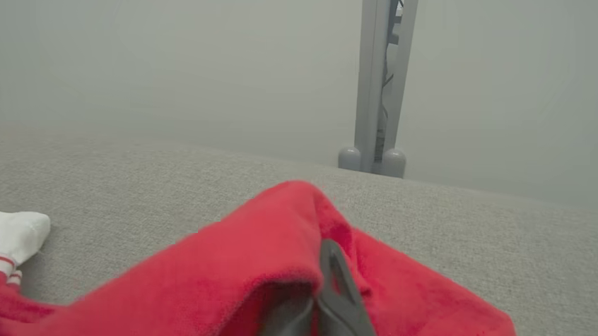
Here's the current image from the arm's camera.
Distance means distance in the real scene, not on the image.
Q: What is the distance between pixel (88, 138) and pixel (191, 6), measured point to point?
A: 29.5 centimetres
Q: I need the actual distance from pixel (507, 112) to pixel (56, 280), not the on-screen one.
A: 54.6 centimetres
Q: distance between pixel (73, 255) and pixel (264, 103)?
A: 44.4 centimetres
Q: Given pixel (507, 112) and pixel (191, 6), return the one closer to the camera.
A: pixel (507, 112)
